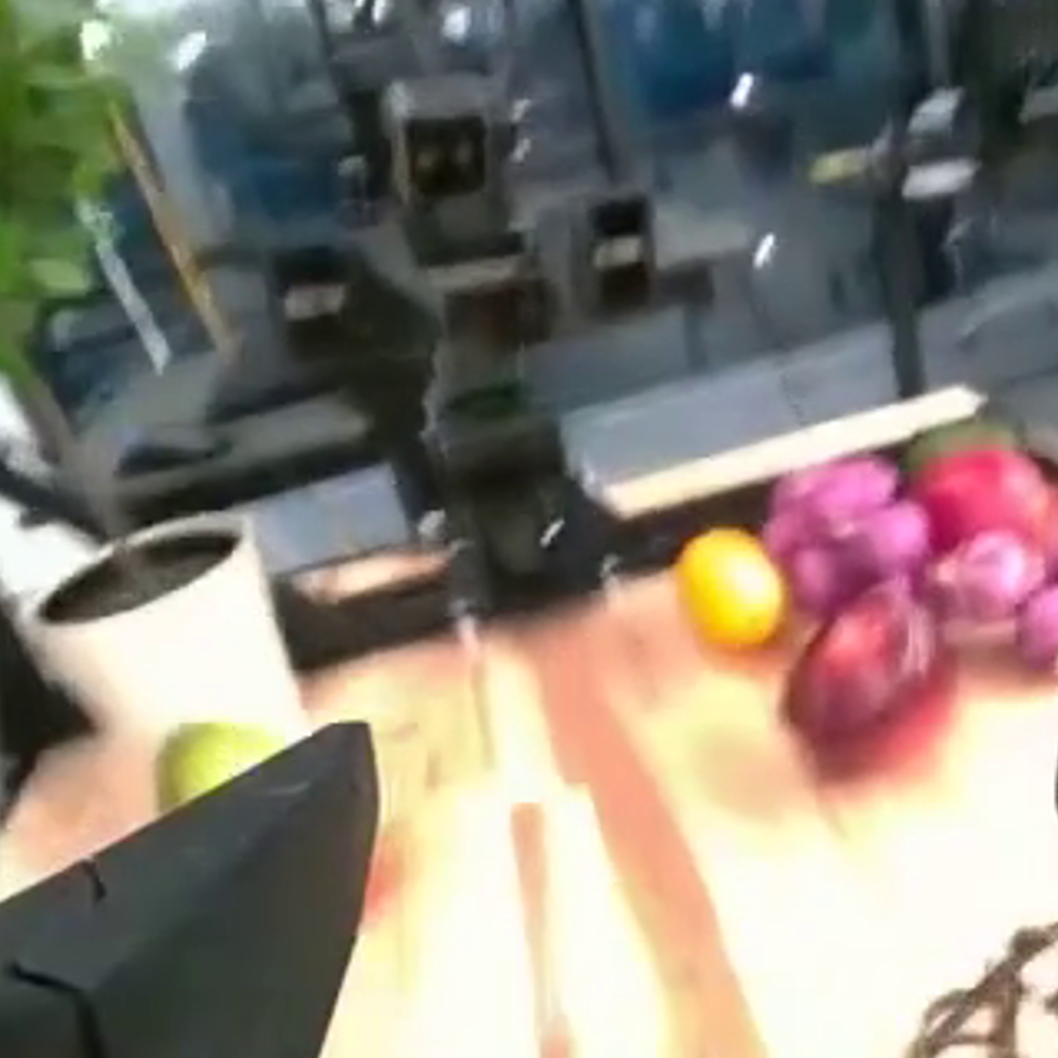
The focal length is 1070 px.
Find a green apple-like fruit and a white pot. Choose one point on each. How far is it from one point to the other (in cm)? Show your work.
Green apple-like fruit: pixel (217, 747), depth ≈ 56.0 cm
White pot: pixel (174, 661), depth ≈ 57.9 cm
Gap across the image ≈ 5.4 cm
Depth gap = 57.9 - 56.0 = 1.9 cm
Straight-line distance = √(gap across the image² + depth gap²) = √(5.4² + 1.9²) = 5.7 cm
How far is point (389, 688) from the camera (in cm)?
70.7
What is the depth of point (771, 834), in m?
0.51
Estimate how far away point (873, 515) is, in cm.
61.3
